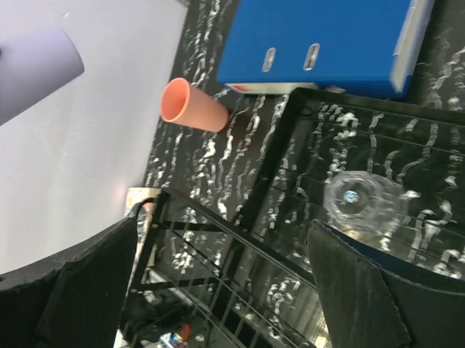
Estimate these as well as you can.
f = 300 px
(1) Answer false or true: the salmon-pink cup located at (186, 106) is to the left of the blue binder.
Solution: true
(2) If this photo were flipped vertically, would the blue binder appear on the left or right side of the gripper?
Solution: right
(3) If the photo is revealed on screen with an upward wipe, which of the blue binder or the salmon-pink cup shows up first?
Solution: the salmon-pink cup
